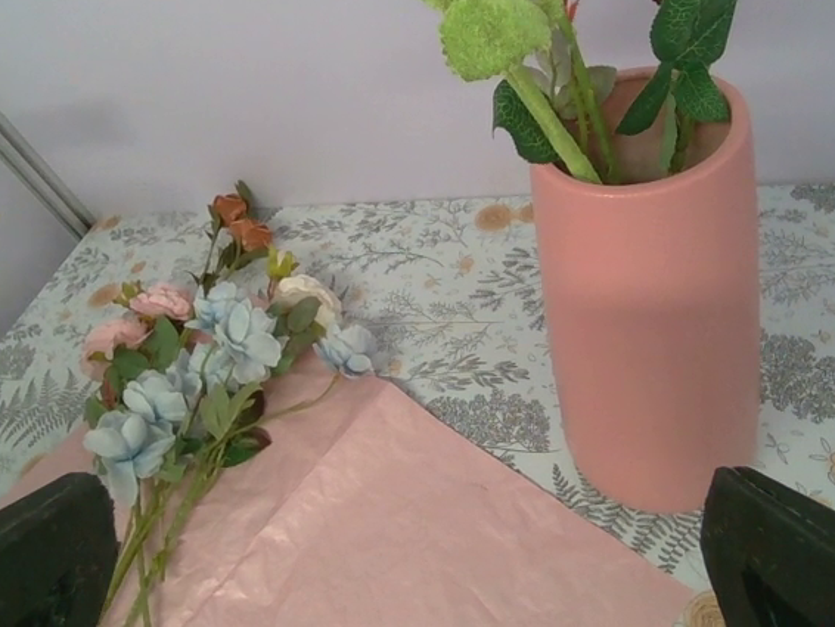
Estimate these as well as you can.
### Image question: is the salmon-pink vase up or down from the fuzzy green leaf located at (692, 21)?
down

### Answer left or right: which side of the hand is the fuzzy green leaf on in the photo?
right

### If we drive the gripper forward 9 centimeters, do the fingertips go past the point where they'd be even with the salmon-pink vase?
no

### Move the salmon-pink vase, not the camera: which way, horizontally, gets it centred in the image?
left

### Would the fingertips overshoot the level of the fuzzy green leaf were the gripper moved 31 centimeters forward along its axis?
yes

